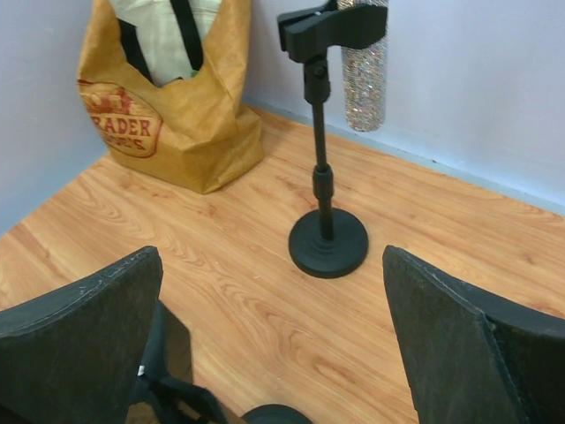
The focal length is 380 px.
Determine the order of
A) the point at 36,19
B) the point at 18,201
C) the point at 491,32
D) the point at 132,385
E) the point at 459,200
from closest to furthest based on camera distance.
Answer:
the point at 132,385
the point at 491,32
the point at 459,200
the point at 36,19
the point at 18,201

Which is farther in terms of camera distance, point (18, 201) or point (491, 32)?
point (18, 201)

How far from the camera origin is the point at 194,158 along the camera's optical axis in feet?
1.847

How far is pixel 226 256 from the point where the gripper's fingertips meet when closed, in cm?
39.9

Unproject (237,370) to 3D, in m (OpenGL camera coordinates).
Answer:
(-0.053, -0.184, -0.439)

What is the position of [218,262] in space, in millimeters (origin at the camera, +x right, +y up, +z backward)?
(-91, -72, -536)

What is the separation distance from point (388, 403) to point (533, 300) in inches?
8.29

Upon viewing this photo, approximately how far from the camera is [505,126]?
0.507 m

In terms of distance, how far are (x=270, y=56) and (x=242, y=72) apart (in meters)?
0.128

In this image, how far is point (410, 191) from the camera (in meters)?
0.568

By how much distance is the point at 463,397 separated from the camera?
0.282ft

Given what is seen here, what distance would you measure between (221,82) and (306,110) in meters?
0.192

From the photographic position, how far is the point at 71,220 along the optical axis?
0.626m

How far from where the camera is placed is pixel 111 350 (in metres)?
0.101

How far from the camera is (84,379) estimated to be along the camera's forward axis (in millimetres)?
86

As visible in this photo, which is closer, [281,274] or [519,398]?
[519,398]

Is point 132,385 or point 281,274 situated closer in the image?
point 132,385

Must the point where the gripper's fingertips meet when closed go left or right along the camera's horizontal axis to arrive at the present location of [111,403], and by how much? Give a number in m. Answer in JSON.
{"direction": "left", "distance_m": 0.037}

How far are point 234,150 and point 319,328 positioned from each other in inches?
11.86

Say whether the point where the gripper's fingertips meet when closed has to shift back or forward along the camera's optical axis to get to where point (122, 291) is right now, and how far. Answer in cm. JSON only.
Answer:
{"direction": "back", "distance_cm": 4.2}

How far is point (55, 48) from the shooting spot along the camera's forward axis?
62.4 cm

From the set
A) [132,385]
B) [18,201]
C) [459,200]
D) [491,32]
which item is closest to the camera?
[132,385]

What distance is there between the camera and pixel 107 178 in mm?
677

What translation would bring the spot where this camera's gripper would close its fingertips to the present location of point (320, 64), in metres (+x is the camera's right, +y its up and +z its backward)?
(0.040, 0.138, -0.162)

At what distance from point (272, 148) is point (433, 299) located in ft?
1.917

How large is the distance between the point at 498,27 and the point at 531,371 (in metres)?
0.483

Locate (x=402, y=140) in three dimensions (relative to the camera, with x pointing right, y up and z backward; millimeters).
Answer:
(197, 119, -629)
